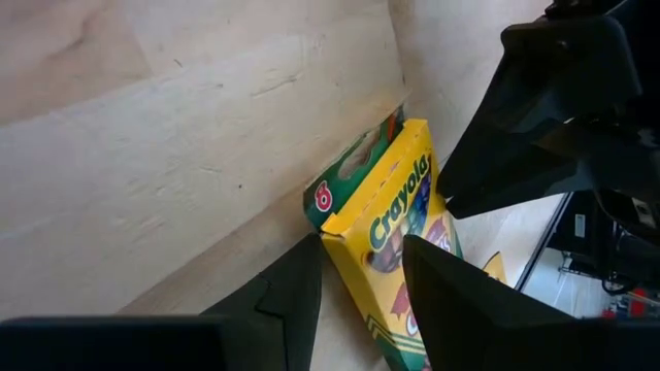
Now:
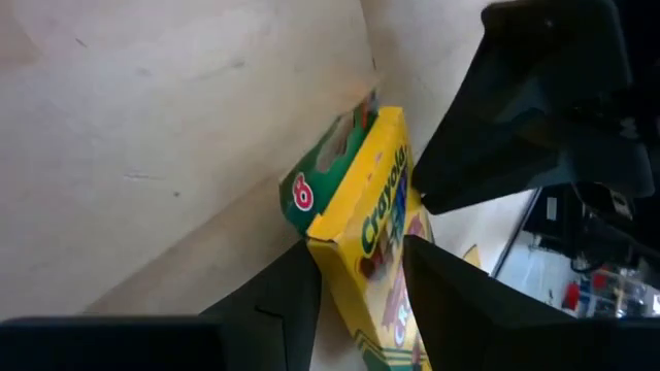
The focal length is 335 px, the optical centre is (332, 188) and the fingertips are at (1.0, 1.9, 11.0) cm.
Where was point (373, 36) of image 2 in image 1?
[403, 56]
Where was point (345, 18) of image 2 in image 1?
[380, 39]
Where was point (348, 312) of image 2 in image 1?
[358, 298]
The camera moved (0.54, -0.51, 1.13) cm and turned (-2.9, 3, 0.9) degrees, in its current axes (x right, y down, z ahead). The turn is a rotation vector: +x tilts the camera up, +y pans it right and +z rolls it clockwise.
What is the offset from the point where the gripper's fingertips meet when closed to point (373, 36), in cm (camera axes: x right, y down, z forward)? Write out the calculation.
Same point in image 1: (403, 56)
Lens distortion: small
With the camera's turn undone = (403, 56) rotated by (2.9, -3, -0.9) degrees = (384, 36)
Disparity in x = 384 − 373 = 11 px
Pixels from centre = 384 − 332 = 52 px
Depth = (focal length × move right − pixels from centre × move ahead) ÷ disparity = (335 × 0.54 − 52 × 1.13) ÷ 11 = (180.9 − 58.76) ÷ 11 = 122.14 ÷ 11 = 11.1 cm
Right of the camera = (x − centre x) × depth ÷ focal length = (373 − 332) × 11.1 ÷ 335 = 1.4 cm
Down from the camera = (y − centre y) × depth ÷ focal length = (36 − 188) × 11.1 ÷ 335 = -5.0 cm
Offset = (right, down, depth) − fingertips = (1.4, -5.0, 11.1) − (1.0, 1.9, 11.0) = (0.4, -6.9, 0.1) cm
If I closed now, would that point be between the fingertips? no
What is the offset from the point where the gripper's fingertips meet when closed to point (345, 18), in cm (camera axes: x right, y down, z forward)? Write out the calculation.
Same point in image 1: (380, 39)
Lens distortion: small
With the camera's turn undone = (380, 39) rotated by (2.9, -3, -0.9) degrees = (361, 19)
Disparity in x = 361 − 345 = 16 px
Pixels from centre = 361 − 332 = 29 px
Depth = (focal length × move right − pixels from centre × move ahead) ÷ disparity = (335 × 0.54 − 29 × 1.13) ÷ 16 = (180.9 − 32.77) ÷ 16 = 148.13 ÷ 16 = 9.3 cm
Right of the camera = (x − centre x) × depth ÷ focal length = (345 − 332) × 9.3 ÷ 335 = 0.4 cm
Down from the camera = (y − centre y) × depth ÷ focal length = (18 − 188) × 9.3 ÷ 335 = -4.7 cm
Offset = (right, down, depth) − fingertips = (0.4, -4.7, 9.3) − (1.0, 1.9, 11.0) = (-0.6, -6.6, -1.7) cm
If I closed now, would that point be between the fingertips? no
